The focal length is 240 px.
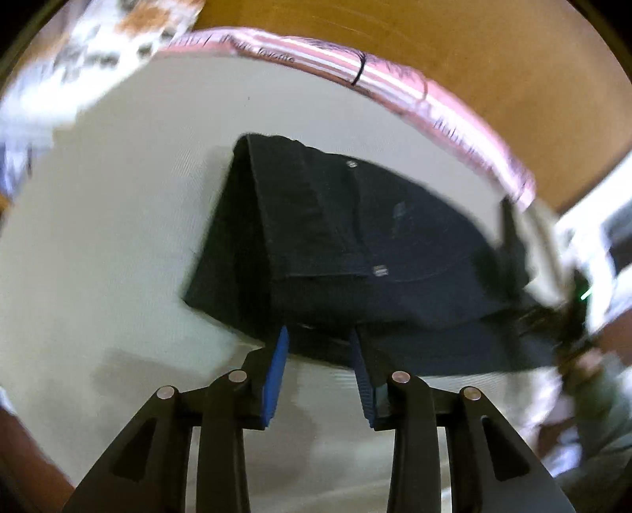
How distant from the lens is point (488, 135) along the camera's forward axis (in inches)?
17.30

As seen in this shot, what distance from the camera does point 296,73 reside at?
1.142 feet

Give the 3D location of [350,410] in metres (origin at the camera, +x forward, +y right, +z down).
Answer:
(0.176, 0.027, 0.118)

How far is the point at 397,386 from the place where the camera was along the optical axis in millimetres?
69

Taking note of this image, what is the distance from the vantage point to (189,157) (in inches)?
8.30

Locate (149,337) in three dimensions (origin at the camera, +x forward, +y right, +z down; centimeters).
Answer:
(14.2, -12.3, 5.2)

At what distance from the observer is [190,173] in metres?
0.205

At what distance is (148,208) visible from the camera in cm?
17.6

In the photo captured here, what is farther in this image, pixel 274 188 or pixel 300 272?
pixel 274 188

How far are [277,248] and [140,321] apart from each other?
0.401 feet

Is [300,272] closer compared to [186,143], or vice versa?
[300,272]

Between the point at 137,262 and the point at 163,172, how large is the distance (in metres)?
0.098

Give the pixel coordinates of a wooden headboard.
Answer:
[434, 47]

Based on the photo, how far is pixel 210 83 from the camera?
26.9 centimetres

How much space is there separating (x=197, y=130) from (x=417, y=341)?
0.322m

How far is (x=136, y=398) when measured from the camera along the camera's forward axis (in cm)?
12.0

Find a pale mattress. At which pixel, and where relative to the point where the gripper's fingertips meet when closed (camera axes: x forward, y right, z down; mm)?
[118,236], offset (25, -170, -61)

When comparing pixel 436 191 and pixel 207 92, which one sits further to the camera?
pixel 436 191

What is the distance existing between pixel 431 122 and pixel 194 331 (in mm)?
548
